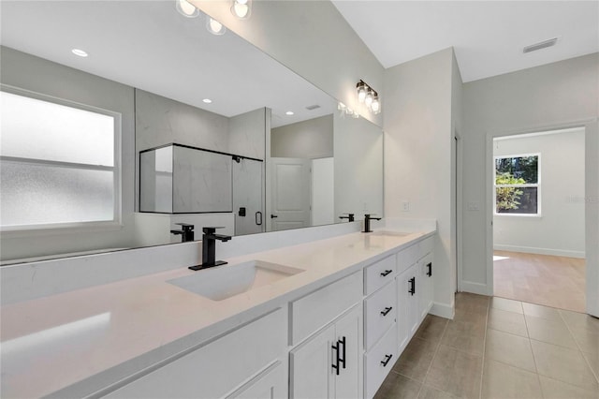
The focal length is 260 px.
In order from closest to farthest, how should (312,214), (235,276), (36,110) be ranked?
(36,110)
(235,276)
(312,214)

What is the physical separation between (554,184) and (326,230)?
5992mm

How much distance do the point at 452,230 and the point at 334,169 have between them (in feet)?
5.00

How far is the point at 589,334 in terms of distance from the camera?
2.25 metres

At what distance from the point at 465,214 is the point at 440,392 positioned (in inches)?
98.0

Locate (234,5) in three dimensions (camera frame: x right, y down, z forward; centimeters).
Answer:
(-32, -94, 126)

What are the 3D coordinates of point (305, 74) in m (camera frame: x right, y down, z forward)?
(0.04, -0.87, 1.80)

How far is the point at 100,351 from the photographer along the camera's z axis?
48 centimetres

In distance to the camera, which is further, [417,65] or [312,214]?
[417,65]

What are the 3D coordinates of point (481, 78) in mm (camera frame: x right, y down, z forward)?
(2355, -1568, 3359)

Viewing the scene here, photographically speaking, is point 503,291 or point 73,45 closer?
point 73,45

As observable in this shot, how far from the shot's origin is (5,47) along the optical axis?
0.67 m

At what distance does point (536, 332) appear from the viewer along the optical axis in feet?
7.55

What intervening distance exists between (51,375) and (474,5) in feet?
10.3

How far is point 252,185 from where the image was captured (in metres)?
1.43

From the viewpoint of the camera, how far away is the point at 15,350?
18.9 inches

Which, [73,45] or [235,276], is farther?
[235,276]

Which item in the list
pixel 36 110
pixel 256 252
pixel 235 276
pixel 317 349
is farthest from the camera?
pixel 256 252

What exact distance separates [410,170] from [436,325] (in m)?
1.57

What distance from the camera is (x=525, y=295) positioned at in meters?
3.18

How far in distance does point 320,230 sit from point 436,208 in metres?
1.46

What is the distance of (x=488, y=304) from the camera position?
294cm

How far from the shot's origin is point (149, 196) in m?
0.98
